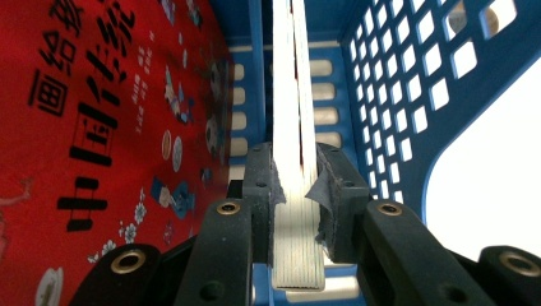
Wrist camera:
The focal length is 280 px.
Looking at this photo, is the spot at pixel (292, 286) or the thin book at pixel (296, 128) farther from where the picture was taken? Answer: thin book at pixel (296, 128)
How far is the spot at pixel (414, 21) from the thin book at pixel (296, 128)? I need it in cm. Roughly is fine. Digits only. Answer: 9
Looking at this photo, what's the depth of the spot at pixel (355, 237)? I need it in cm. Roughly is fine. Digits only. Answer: 8
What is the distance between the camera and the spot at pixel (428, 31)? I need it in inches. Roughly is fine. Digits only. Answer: 5
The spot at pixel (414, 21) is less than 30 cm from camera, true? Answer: Yes.
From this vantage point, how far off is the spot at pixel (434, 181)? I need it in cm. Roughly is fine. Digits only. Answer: 24
